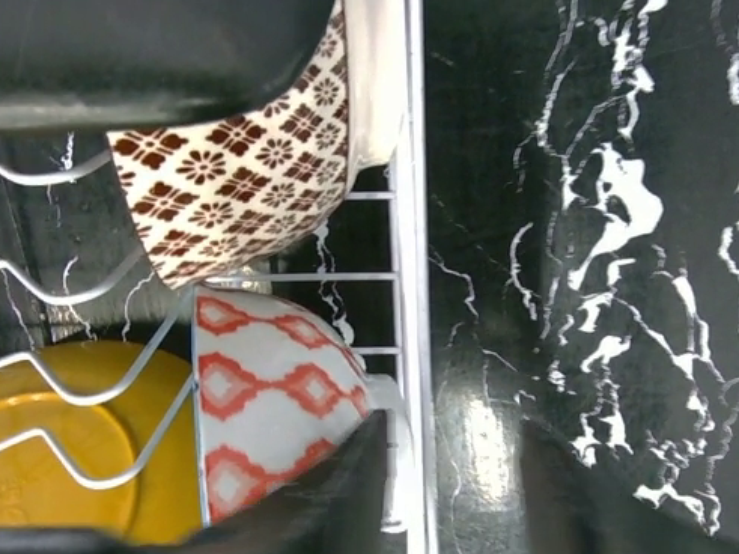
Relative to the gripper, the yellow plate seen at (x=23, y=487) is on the left.
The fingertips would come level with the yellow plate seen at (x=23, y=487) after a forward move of 0.7 centimetres.
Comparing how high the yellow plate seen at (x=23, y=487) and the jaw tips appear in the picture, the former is lower.
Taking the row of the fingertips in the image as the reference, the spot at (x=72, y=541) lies below it.
